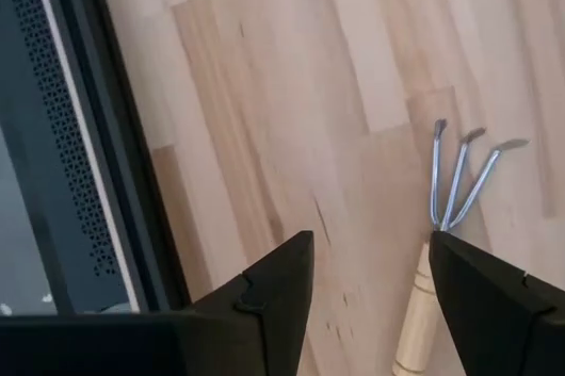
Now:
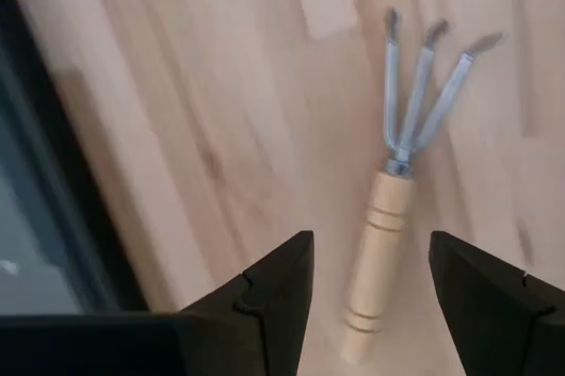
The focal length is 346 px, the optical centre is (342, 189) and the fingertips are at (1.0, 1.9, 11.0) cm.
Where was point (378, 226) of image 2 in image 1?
[424, 289]
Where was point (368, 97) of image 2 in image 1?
[417, 181]
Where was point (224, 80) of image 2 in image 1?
[293, 161]
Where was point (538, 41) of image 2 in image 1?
[554, 144]
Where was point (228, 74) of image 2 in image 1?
[297, 156]
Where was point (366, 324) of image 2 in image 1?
out of view
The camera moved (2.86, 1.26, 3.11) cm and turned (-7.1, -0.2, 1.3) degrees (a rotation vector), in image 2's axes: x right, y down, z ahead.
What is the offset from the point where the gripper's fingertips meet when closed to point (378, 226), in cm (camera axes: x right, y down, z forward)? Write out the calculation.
Same point in image 1: (424, 289)
Lens distortion: small
Corrected for the turn = (424, 289) rotated by (7.1, 0.2, -1.3) degrees = (425, 242)
Parallax in x = 425 - 378 = 47 px
Pixels from centre = 425 - 342 = 83 px
Depth = (focal length × move right - pixels from centre × move ahead) / parallax = (346 × 2.86 - 83 × 3.11) / 47 = (989.56 - 258.13) / 47 = 731.43 / 47 = 15.6 cm
Right of the camera = (x - centre x) × depth / focal length = (378 - 342) × 15.6 / 346 = 1.6 cm
Down from the camera = (y - centre y) × depth / focal length = (226 - 189) × 15.6 / 346 = 1.7 cm
From the fingertips = (right, down, depth) - fingertips = (1.6, 1.7, 15.6) - (1.0, 1.9, 11.0) = (0.6, -0.2, 4.6) cm
Between the fingers? no
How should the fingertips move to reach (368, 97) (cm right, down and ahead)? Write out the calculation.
Same point in image 1: (417, 181)
Lens distortion: small
Corrected for the turn = (417, 181) rotated by (7.1, 0.2, -1.3) degrees = (418, 136)
Parallax in x = 418 - 368 = 50 px
Pixels from centre = 418 - 342 = 76 px
Depth = (focal length × move right - pixels from centre × move ahead) / parallax = (346 × 2.86 - 76 × 3.11) / 50 = (989.56 - 236.36) / 50 = 753.2 / 50 = 15.1 cm
Right of the camera = (x - centre x) × depth / focal length = (368 - 342) × 15.1 / 346 = 1.1 cm
Down from the camera = (y - centre y) × depth / focal length = (97 - 189) × 15.1 / 346 = -4.0 cm
From the fingertips = (right, down, depth) - fingertips = (1.1, -4.0, 15.1) - (1.0, 1.9, 11.0) = (0.1, -5.9, 4.1) cm
Between the fingers? no
